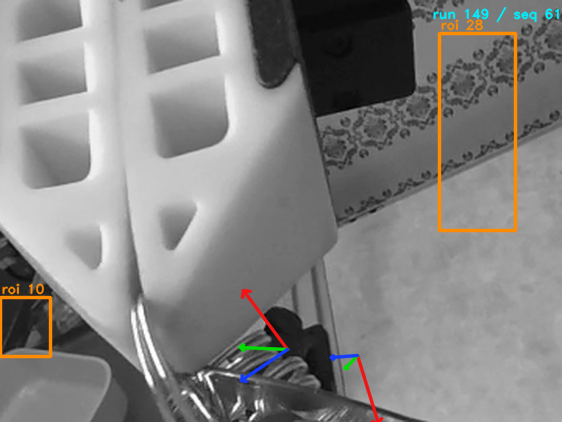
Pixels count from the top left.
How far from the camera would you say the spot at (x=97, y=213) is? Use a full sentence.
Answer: The image puts the spot at (x=97, y=213) at a depth of 3.1 inches.
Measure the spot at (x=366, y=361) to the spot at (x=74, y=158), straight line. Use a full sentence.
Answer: Measured point to point, the spot at (x=366, y=361) and the spot at (x=74, y=158) are 23.4 inches apart.
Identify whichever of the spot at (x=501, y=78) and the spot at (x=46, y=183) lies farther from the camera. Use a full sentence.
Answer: Of the spot at (x=501, y=78) and the spot at (x=46, y=183), the more remote from the camera is the spot at (x=501, y=78).
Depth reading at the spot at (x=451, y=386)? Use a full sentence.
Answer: In this image, the depth of the spot at (x=451, y=386) is roughly 22.7 inches.
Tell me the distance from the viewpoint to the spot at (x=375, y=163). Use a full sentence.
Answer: The image puts the spot at (x=375, y=163) at a depth of 33.1 inches.
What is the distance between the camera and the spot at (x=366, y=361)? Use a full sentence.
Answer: Relative to the camera, the spot at (x=366, y=361) sits at a depth of 25.5 inches.
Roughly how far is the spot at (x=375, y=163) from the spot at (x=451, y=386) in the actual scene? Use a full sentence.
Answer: The spot at (x=451, y=386) lies at a distance from the spot at (x=375, y=163) of about 13.8 inches.
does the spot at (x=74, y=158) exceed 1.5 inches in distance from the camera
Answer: Yes.
